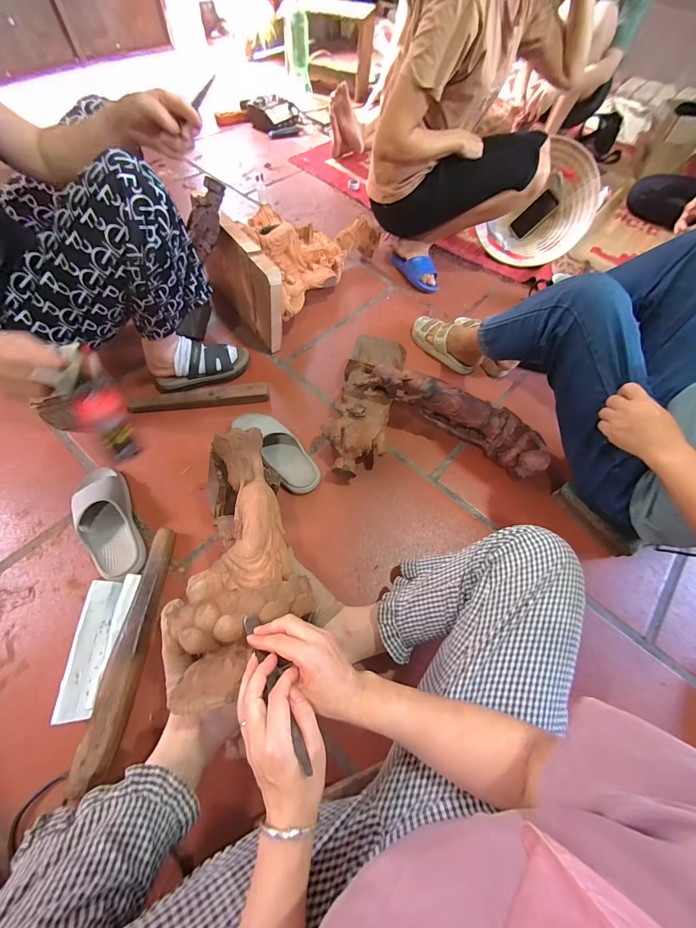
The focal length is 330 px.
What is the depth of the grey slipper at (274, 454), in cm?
77.5
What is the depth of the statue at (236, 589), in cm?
52.3
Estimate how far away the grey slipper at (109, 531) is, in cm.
67.8
